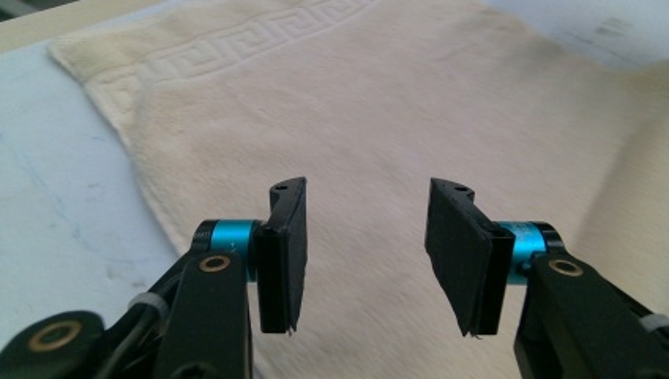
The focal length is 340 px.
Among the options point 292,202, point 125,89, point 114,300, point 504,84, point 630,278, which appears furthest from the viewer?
point 504,84

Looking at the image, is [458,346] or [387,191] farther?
[387,191]

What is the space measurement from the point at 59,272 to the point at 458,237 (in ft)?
0.56

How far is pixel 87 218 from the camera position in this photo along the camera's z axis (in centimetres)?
16.9

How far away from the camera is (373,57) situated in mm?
269

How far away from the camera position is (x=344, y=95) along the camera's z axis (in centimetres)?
23.9

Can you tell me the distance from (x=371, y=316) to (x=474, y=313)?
0.278 feet

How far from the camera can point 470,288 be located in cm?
7.8

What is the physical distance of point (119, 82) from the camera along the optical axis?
0.23 metres

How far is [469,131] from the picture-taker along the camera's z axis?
230 millimetres

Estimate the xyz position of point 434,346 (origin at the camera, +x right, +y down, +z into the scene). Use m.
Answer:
(0.044, 0.069, 0.150)

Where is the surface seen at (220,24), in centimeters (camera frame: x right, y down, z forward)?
(-9.3, -13.4, 27.7)

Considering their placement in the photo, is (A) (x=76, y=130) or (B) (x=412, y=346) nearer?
(B) (x=412, y=346)

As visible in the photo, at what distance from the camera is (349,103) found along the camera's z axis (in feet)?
0.77

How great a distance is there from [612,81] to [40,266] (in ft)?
1.34

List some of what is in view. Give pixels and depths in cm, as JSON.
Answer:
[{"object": "towel", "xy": [371, 103], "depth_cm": 23.6}]

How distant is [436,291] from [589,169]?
144mm

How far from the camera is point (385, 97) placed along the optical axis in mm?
242
